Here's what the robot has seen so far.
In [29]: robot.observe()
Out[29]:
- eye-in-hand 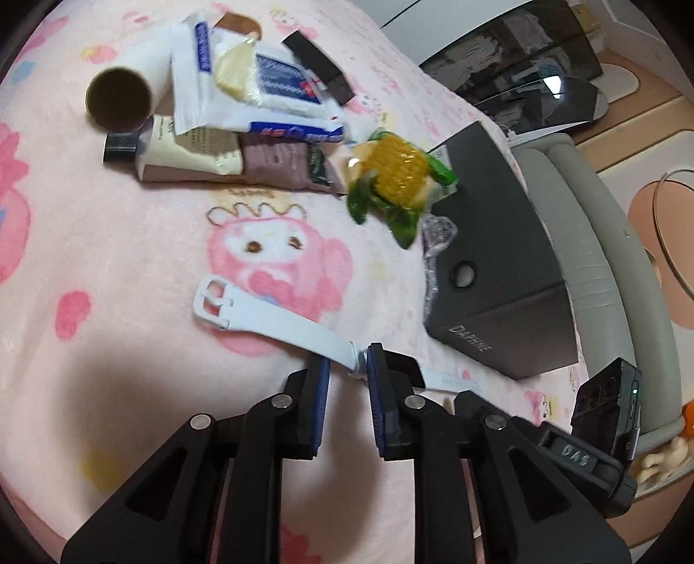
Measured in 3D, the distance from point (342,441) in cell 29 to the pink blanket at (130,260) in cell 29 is 115 mm.
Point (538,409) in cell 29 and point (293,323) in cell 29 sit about 425 mm from each other.
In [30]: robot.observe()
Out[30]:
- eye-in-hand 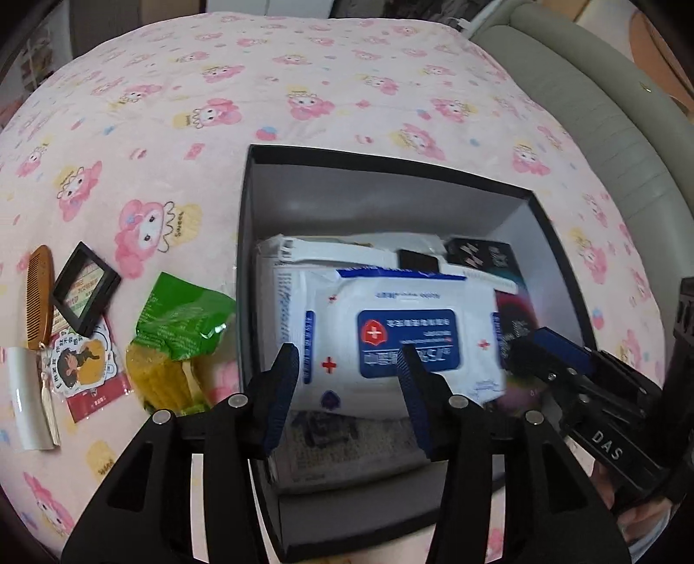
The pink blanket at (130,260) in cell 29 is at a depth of 72 mm.
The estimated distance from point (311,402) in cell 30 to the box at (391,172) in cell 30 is 175 mm.
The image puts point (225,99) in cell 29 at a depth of 94 mm.
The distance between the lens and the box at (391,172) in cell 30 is 195 mm.
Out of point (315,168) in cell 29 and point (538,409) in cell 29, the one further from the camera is point (538,409) in cell 29.
